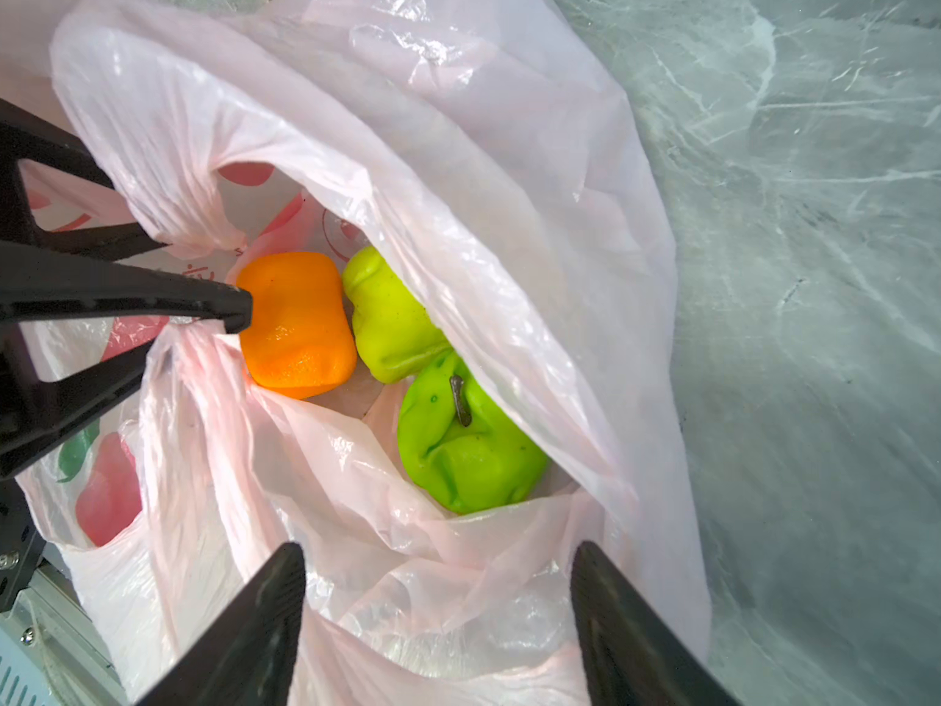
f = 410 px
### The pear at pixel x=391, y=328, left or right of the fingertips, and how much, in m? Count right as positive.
-0.018

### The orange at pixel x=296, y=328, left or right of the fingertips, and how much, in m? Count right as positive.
-0.059

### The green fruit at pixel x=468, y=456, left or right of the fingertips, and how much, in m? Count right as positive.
0.013

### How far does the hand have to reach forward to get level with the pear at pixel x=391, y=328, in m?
0.100

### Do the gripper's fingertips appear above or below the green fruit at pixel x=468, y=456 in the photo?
below

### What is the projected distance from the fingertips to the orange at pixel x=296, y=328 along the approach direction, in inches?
3.9

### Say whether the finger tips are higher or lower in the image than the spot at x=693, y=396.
lower

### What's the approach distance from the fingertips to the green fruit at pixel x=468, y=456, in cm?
5.2

